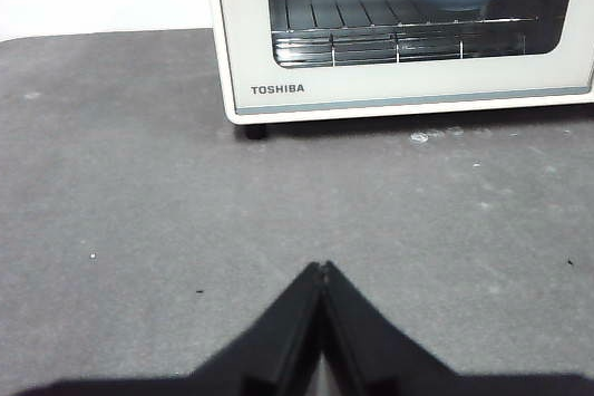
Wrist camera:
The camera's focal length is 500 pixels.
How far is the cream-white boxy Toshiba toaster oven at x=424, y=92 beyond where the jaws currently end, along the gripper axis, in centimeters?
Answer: 30.1 centimeters
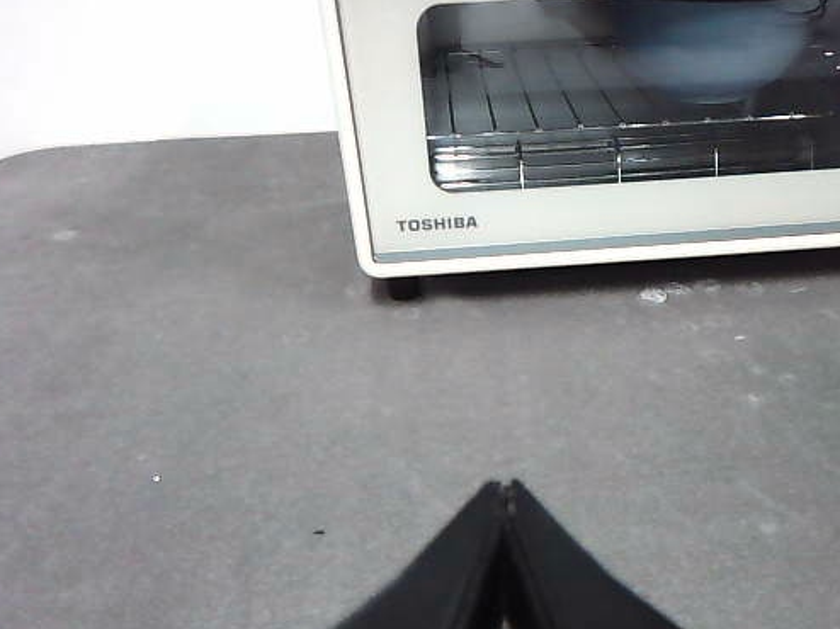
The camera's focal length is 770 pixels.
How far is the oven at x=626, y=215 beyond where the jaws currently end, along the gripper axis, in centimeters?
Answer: 29.8 centimeters
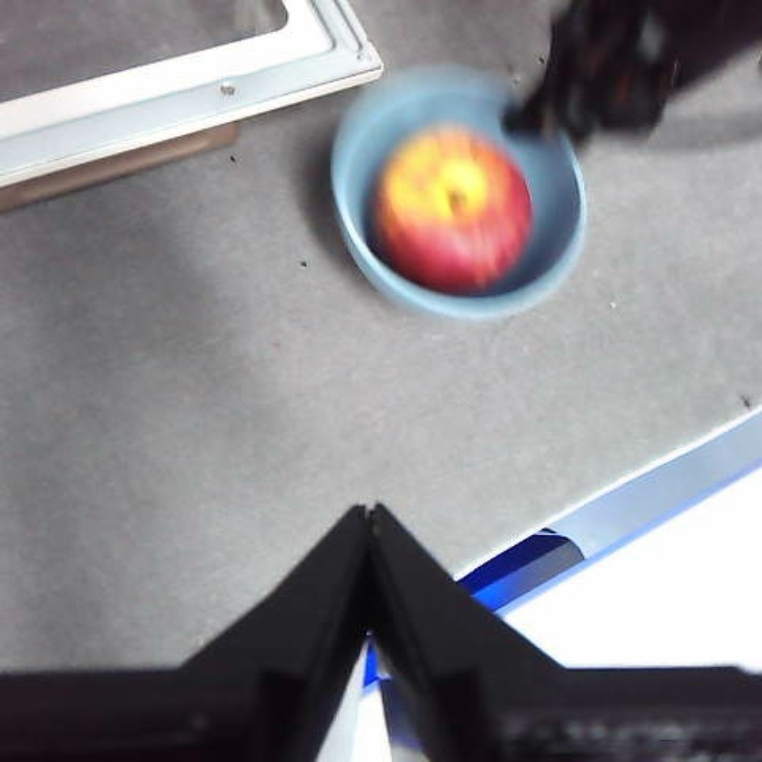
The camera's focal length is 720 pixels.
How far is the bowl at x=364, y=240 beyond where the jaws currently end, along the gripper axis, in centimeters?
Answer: 27.7 centimeters
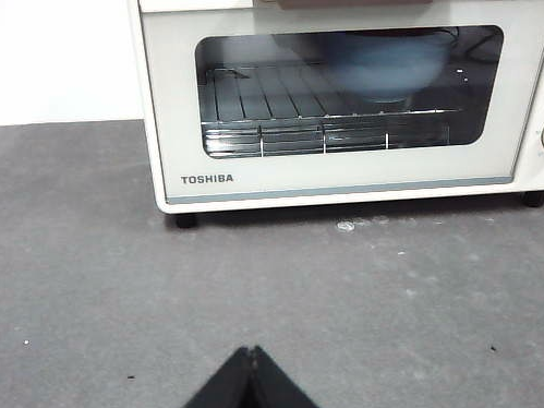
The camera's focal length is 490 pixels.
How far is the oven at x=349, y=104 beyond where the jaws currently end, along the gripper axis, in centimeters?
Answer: 28.8 centimeters
